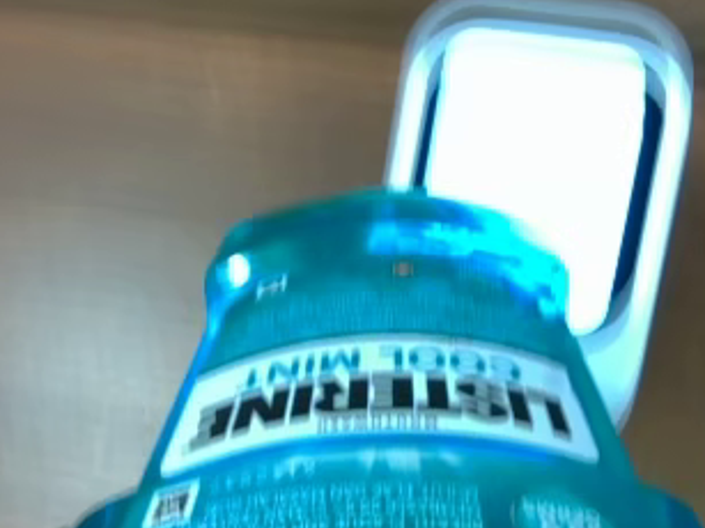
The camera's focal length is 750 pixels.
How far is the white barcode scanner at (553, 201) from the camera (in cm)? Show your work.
Real size ≈ 8.7 cm
Edges: (386, 172), (668, 222)
Size in pixels = sqrt((668 - 386)^2 + (222 - 172)^2) = 286 px
Distance = focal length * real size / size in pixels = 750 * 8.7 / 286 = 22.8 cm
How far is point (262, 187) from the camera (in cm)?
32.5
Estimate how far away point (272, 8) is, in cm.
34.9
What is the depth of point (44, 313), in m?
0.33
